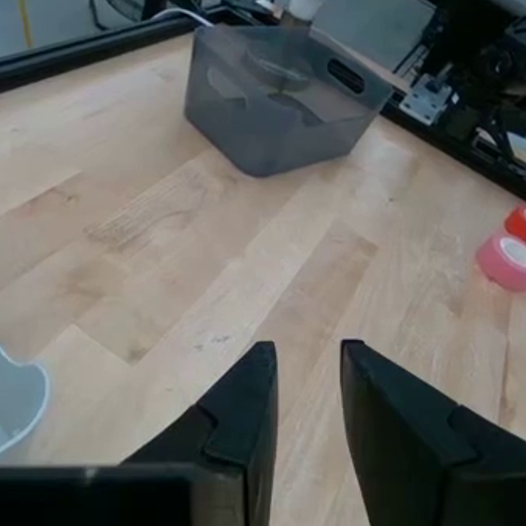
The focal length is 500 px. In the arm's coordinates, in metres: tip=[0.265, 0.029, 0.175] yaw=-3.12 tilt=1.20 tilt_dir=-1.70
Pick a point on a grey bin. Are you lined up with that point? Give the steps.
Grey bin: at (247, 103)
Where the gripper would land if it went straight down: below the image
Gap right in the image ≈ 0.017 m
Gap up in the image ≈ 0.352 m
Image right, in the arm's axes = (cos(yaw), sin(yaw)) = (cos(-3.12), sin(-3.12)) = (-1.000, -0.022)
Image up, in the arm's axes = (-sin(yaw), cos(yaw)) = (0.022, -1.000)
Move = gap right × image right + gap up × image up = 0.017 × (-1.000, -0.022) + 0.352 × (0.022, -1.000) = (-0.009, -0.352) m
Target = tip + move = (0.265, 0.029) + (-0.009, -0.352) = (0.256, -0.323) m
Distance to move = √((-0.009)² + (-0.352)²) = 0.352 m
Lined up (within 0.02 m)? 0.352 ≥ 0.02, so no
